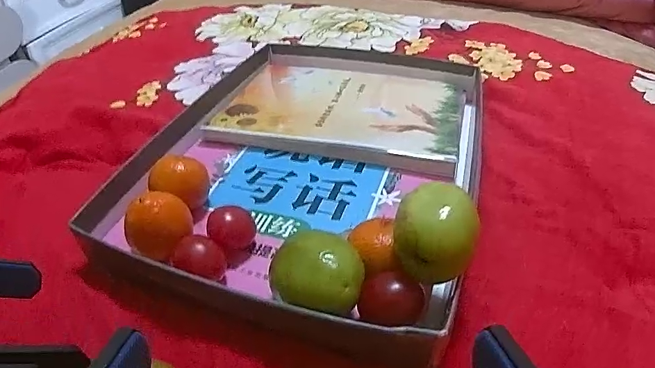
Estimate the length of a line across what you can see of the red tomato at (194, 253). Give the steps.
Actual size ≈ 2.9 cm
Edge pixels: (176, 247), (226, 265)
Size in the image = √((226 - 176)² + (265 - 247)²) = 53 px
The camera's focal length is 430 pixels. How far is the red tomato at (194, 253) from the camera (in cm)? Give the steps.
Depth = focal length × actual size / size in the image = 430 × 2.9 / 53 = 23.5 cm
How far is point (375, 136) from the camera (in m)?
0.311
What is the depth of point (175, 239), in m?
0.233
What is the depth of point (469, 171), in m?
0.274
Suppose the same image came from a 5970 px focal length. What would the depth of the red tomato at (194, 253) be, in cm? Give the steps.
Depth = focal length × actual size / size in the image = 5970 × 2.9 / 53 = 326.7 cm
